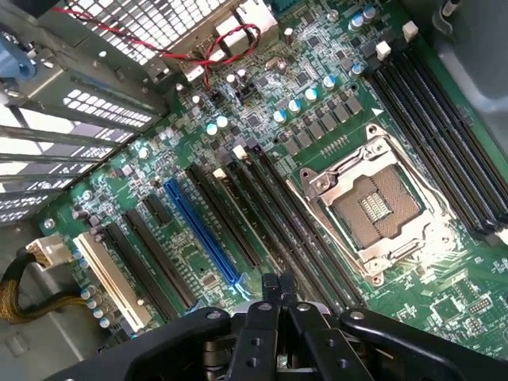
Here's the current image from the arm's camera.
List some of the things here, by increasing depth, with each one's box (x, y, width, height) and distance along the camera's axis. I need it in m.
1. green motherboard: [37, 0, 471, 358]; 0.223 m
2. blue plastic part: [164, 179, 76, 107]; 0.228 m

